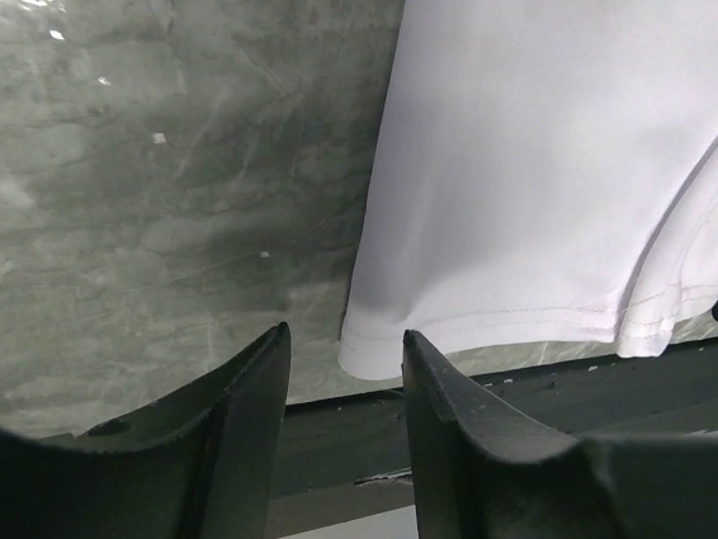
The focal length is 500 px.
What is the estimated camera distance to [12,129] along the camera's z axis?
0.10m

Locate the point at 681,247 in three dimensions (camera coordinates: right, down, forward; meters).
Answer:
(0.115, -0.008, 0.174)

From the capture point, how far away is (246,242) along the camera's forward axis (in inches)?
5.48

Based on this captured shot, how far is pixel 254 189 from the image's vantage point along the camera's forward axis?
0.13 m

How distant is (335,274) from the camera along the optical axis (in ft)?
0.52

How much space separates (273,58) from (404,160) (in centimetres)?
4.4

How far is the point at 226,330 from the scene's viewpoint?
0.16m

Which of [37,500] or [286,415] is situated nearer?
[37,500]

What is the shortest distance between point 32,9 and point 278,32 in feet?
0.15

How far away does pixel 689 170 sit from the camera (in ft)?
0.56

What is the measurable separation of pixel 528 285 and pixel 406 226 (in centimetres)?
6.3

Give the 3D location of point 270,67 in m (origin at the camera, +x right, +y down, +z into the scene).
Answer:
(-0.019, -0.044, 0.109)

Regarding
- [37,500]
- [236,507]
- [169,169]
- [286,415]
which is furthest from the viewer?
[286,415]

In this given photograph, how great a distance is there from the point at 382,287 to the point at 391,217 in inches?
0.98

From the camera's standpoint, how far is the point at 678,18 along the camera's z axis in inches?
5.08

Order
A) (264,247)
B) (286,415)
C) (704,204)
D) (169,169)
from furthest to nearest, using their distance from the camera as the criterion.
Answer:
(286,415), (704,204), (264,247), (169,169)

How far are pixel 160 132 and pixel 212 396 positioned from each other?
0.06 metres

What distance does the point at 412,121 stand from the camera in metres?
0.13

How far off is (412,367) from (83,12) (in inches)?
3.94

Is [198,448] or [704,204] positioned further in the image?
[704,204]

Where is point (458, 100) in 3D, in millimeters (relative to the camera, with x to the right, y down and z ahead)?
(26, -43, 128)

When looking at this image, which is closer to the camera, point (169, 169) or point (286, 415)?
point (169, 169)

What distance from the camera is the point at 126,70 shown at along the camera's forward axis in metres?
0.10
